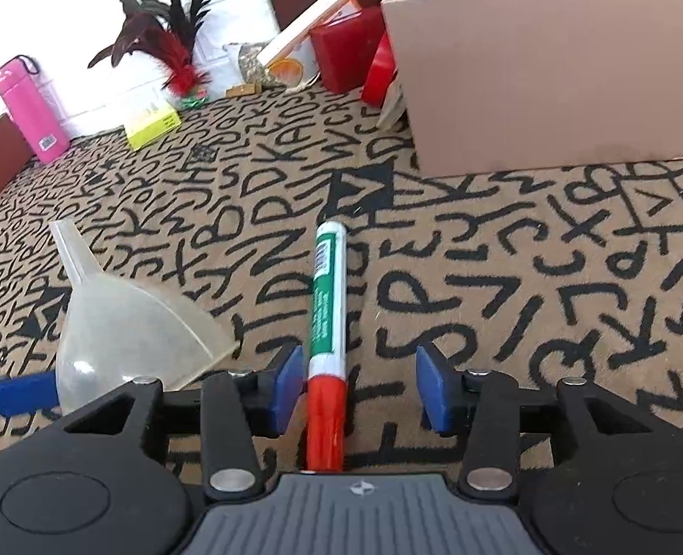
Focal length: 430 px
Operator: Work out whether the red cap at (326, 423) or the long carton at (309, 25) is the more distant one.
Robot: That's the long carton.
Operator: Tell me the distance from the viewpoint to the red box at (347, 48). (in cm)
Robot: About 37.3 centimetres from the camera.
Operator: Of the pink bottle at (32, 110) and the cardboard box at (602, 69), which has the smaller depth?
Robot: Looks like the cardboard box.
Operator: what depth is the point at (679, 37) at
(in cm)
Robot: 15.6 centimetres, roughly.
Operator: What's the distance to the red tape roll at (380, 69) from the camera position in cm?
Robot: Looks like 32.1 centimetres.
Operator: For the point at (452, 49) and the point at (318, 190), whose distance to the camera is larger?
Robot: It would be the point at (318, 190).
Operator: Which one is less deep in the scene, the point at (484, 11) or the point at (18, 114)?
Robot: Looks like the point at (484, 11).
